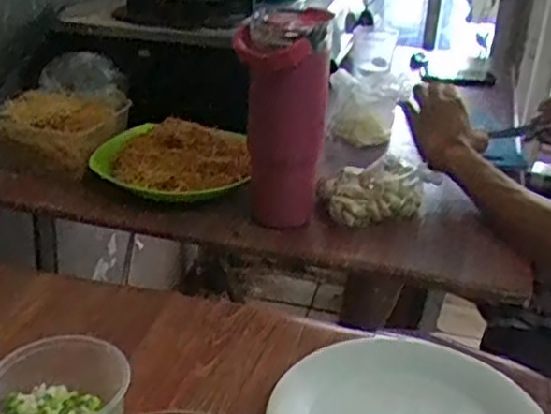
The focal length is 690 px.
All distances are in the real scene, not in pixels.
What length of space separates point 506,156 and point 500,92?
44.8cm

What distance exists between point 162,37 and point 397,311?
1.787 ft

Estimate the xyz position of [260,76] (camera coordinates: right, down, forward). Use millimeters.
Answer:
(-16, -142, 751)

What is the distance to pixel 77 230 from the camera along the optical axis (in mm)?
882

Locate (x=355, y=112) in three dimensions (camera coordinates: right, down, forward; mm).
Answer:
(120, -142, 1045)

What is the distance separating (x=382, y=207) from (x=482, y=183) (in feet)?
0.526

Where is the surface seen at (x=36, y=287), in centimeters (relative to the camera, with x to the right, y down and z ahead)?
(-23.4, 7.8, 66.7)

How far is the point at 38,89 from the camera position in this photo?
1.009m

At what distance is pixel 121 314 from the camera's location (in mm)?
626

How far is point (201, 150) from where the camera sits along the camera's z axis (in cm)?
90.4

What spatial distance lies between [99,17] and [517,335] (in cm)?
81.9

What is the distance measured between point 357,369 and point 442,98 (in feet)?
1.919

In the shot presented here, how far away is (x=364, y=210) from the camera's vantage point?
815 mm

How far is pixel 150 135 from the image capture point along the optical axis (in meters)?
0.889

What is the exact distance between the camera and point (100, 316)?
0.626m

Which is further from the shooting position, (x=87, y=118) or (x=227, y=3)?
(x=227, y=3)

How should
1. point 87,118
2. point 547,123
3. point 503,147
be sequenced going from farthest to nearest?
1. point 547,123
2. point 503,147
3. point 87,118

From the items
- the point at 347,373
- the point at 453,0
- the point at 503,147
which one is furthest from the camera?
the point at 453,0

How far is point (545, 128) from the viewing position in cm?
118.2

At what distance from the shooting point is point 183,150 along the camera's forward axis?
0.897 meters

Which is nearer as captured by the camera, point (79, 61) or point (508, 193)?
point (508, 193)

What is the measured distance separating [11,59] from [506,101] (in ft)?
3.178

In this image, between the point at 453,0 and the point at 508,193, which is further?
the point at 453,0
